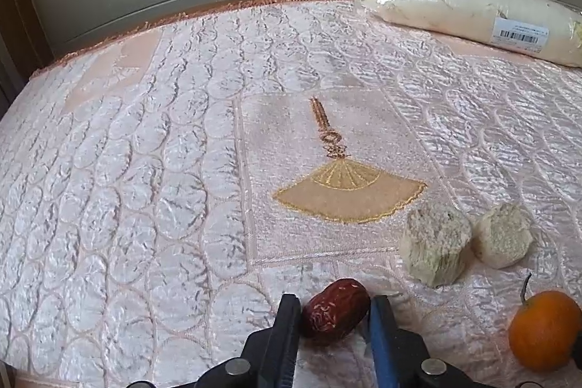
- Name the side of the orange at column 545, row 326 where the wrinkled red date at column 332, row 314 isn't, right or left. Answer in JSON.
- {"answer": "right"}
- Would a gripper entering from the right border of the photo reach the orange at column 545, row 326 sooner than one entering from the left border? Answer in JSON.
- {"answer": "yes"}
